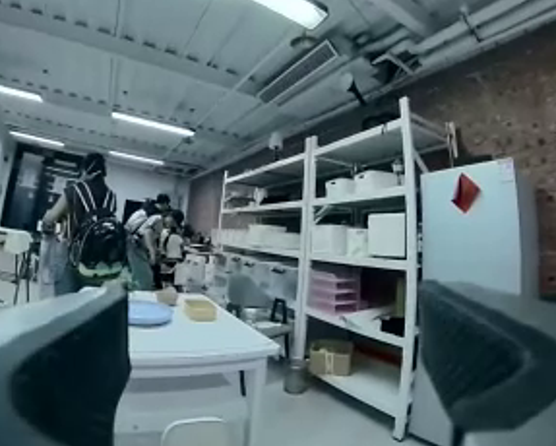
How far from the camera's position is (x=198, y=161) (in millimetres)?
5516

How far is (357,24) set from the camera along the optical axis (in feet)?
6.778

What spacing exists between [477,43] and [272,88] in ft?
6.587

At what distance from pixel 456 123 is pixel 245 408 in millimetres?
2278

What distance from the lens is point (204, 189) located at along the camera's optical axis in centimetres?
584.4

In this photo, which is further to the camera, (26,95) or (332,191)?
(26,95)

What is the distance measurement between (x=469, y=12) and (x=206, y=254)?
4869 mm

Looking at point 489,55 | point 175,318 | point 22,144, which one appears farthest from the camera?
point 22,144

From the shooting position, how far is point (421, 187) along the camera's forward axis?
1608 millimetres

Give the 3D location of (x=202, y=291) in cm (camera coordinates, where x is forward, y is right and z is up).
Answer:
(400.8, -101.0, -95.2)

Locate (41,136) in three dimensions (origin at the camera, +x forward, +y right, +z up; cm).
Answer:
(415.6, -416.2, 127.3)

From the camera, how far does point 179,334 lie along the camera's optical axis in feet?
3.219

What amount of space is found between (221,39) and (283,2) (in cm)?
121.5

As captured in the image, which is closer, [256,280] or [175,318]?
[175,318]

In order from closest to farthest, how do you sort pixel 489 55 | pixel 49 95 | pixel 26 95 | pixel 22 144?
pixel 489 55, pixel 26 95, pixel 49 95, pixel 22 144

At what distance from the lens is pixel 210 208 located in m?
5.829

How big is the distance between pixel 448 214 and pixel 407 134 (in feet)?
1.744

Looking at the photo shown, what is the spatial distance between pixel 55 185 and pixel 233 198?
3369 mm

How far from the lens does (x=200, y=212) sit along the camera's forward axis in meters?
5.915

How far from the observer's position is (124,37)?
7.847 feet

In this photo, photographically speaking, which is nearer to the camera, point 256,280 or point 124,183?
point 256,280

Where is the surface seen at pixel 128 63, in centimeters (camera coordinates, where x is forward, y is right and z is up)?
(290.3, -182.0, 182.2)

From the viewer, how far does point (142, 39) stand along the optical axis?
243.0 centimetres
